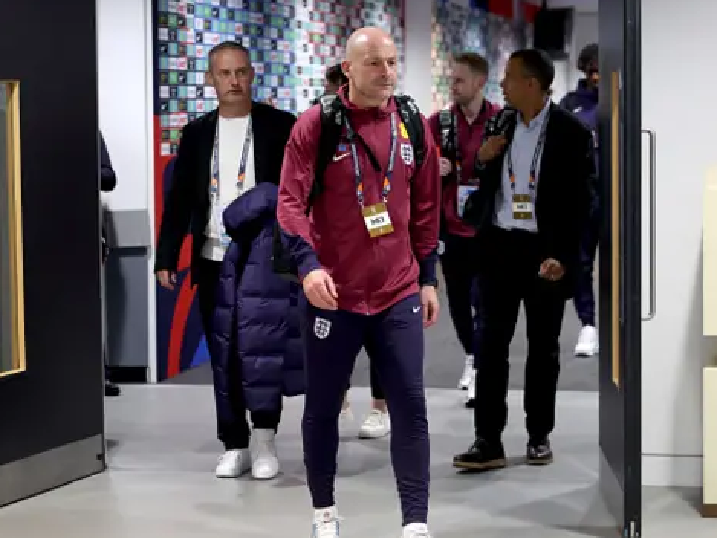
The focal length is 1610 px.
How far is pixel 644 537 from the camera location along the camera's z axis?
17.2ft

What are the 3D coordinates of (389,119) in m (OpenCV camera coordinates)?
(0.09, -0.45, 4.89)

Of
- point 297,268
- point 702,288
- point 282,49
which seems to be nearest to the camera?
point 297,268

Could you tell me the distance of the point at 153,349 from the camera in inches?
345

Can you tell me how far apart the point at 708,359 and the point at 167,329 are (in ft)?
12.6

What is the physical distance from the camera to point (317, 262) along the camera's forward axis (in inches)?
185

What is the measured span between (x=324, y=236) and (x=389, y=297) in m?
0.27

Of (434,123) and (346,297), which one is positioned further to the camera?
(434,123)

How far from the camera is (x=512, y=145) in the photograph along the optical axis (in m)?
6.38

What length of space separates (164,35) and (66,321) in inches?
116

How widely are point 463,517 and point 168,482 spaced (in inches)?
50.2

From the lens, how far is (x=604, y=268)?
5711 millimetres

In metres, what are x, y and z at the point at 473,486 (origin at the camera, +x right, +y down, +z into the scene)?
(0.43, 0.82, 6.09)

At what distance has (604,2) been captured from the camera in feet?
18.7

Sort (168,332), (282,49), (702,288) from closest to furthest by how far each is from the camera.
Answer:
1. (702,288)
2. (168,332)
3. (282,49)

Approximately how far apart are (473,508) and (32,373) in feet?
5.53

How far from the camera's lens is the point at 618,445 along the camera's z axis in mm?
5323

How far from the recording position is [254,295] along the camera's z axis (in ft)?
20.2

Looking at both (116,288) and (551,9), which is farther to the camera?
(551,9)

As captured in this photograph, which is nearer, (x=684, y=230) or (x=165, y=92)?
(x=684, y=230)

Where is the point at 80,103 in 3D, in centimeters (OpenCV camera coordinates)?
(-106, -63, 618)

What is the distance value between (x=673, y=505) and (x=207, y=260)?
2.01 m

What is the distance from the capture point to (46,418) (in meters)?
6.04
